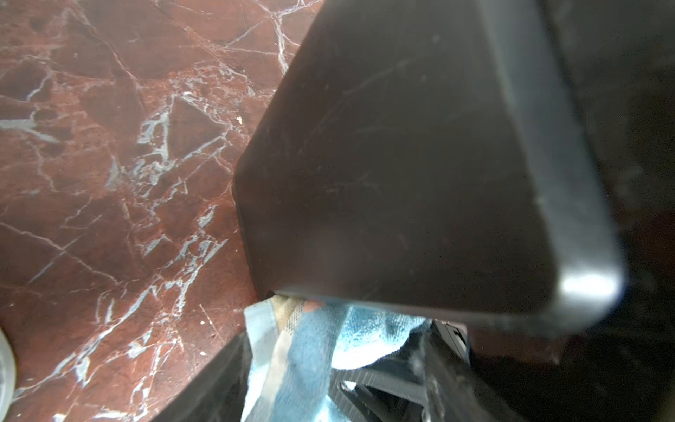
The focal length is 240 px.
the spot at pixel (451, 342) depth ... 4 inches
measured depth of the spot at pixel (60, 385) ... 5 inches
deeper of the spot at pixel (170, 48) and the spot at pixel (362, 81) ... The spot at pixel (170, 48)
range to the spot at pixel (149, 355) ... 6 inches
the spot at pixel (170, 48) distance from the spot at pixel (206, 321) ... 8 inches
